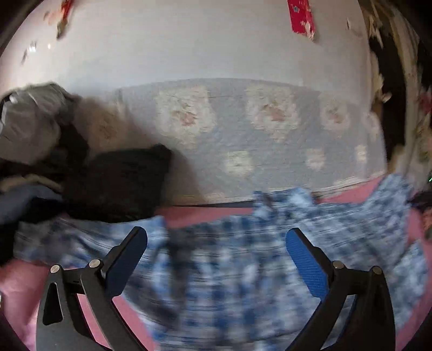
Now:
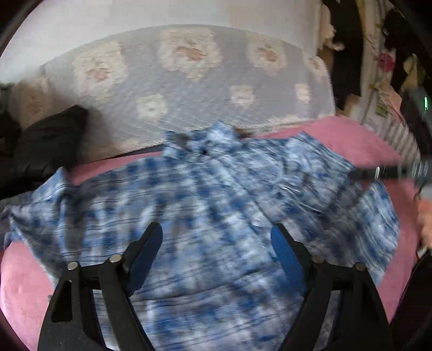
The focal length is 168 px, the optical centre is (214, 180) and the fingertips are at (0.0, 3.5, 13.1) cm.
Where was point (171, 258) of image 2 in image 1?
[273, 307]
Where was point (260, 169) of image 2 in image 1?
[335, 234]
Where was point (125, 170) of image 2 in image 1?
[220, 225]
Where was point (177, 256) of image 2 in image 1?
[277, 306]
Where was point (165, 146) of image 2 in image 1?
[257, 206]
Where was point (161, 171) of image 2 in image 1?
[255, 230]
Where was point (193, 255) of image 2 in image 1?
[288, 305]
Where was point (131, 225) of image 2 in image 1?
[236, 280]
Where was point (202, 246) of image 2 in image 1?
[295, 297]
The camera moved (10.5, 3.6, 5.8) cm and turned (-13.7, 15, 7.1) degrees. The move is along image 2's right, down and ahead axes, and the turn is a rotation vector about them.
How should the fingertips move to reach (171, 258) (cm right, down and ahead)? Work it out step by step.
Match in image 1: (273, 307)
Lens distortion: too large to triangulate
Depth: about 18.3 cm
Right of the camera: about -5.2 cm
Down from the camera: about 9.5 cm
Offset = (right, down, depth) - fingertips = (-5.2, 9.5, 18.3) - (0.0, 3.5, 13.1) = (-5.2, 6.0, 5.2) cm
Between the fingers? no
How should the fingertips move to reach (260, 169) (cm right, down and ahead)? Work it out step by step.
Match in image 1: (335, 234)
Lens distortion: too large to triangulate
Depth: about 32.1 cm
Right of the camera: about 9.1 cm
Down from the camera: about -2.1 cm
Offset = (right, down, depth) - fingertips = (9.1, -2.1, 32.1) - (0.0, 3.5, 13.1) = (9.1, -5.6, 19.0) cm
Between the fingers? no
